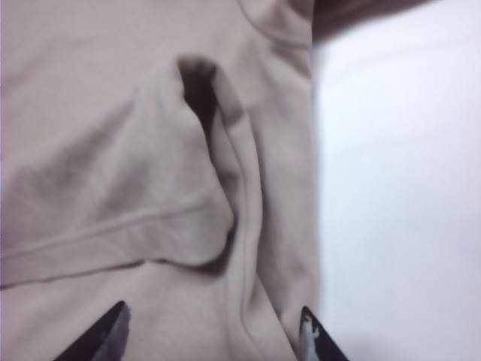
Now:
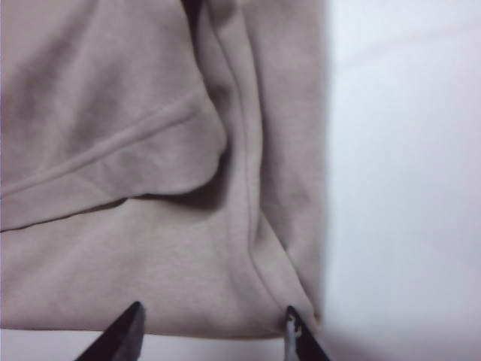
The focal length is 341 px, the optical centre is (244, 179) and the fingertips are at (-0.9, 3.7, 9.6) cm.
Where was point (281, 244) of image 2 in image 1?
[275, 310]
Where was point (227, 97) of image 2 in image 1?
[234, 182]
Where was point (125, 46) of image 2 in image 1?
[155, 148]
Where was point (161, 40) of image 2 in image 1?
[184, 151]
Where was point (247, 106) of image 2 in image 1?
[250, 191]
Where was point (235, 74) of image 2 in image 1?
[242, 165]
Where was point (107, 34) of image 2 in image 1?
[140, 137]
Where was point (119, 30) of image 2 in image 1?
[150, 135]
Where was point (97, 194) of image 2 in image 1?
[119, 255]
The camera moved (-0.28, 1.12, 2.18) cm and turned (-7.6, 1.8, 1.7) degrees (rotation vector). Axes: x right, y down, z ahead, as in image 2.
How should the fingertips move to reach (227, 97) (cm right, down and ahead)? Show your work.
Match in image 1: (234, 182)
Lens distortion: small
Without the rotation = (234, 182) rotated by (7.6, -1.8, -1.7) degrees = (223, 137)
Disparity in y = 137 − 97 = 40 px
Pixels from centre = 137 − 179 = -42 px
Depth = (focal length × move down − pixels from centre × move ahead) / disparity = (341 × 1.12 − (-42) × 2.18) / 40 = (381.92 − (-91.56)) / 40 = 473.48 / 40 = 11.8 cm
Right of the camera = (x − centre x) × depth / focal length = (227 − 244) × 11.8 / 341 = -0.6 cm
Down from the camera = (y − centre y) × depth / focal length = (97 − 179) × 11.8 / 341 = -2.8 cm
Offset = (right, down, depth) − fingertips = (-0.6, -2.8, 11.8) − (-0.9, 3.7, 9.6) = (0.3, -6.5, 2.2) cm
If I closed now, would that point be between the fingertips? no
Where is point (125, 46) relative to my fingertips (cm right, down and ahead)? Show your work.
Match in image 1: (155, 148)
Lens distortion: small
Without the rotation = (155, 148) rotated by (7.6, -1.8, -1.7) degrees = (140, 104)
Disparity in y = 104 − 46 = 58 px
Pixels from centre = 104 − 179 = -75 px
Depth = (focal length × move down − pixels from centre × move ahead) / disparity = (341 × 1.12 − (-75) × 2.18) / 58 = (381.92 − (-163.5)) / 58 = 545.42 / 58 = 9.4 cm
Right of the camera = (x − centre x) × depth / focal length = (125 − 244) × 9.4 / 341 = -3.3 cm
Down from the camera = (y − centre y) × depth / focal length = (46 − 179) × 9.4 / 341 = -3.7 cm
Offset = (right, down, depth) − fingertips = (-3.3, -3.7, 9.4) − (-0.9, 3.7, 9.6) = (-2.4, -7.4, -0.2) cm
If I closed now, would that point be between the fingertips? no
